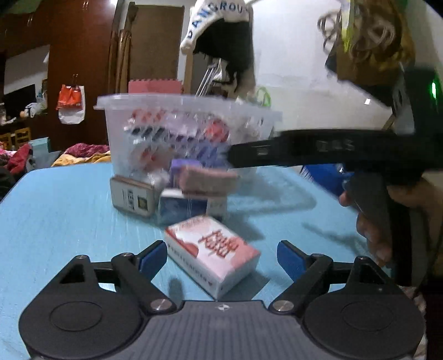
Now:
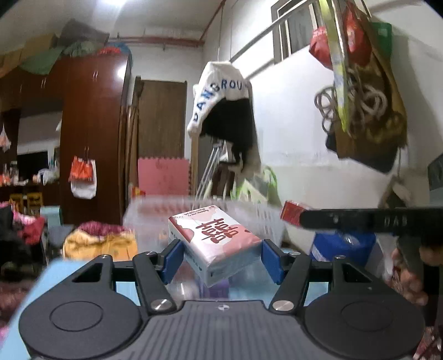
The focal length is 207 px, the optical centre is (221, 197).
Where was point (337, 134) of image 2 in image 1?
[338, 57]
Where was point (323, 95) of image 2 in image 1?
[327, 20]
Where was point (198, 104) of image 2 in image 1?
[194, 22]
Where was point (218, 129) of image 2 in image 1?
[213, 48]
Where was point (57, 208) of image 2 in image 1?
[45, 139]
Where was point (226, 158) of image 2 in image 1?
[220, 77]
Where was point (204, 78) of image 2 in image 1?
[202, 0]
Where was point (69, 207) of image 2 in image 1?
[57, 136]
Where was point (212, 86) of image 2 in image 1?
[209, 6]
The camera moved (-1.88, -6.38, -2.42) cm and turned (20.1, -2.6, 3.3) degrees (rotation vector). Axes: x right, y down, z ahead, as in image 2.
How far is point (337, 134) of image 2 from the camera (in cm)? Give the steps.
Match in image 1: (338, 57)
Lens distortion: too large to triangulate
Estimated depth ≈ 54.3 cm
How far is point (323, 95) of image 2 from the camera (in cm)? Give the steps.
Match in image 1: (327, 20)
Lens distortion: too large to triangulate
Estimated depth ≈ 60.3 cm
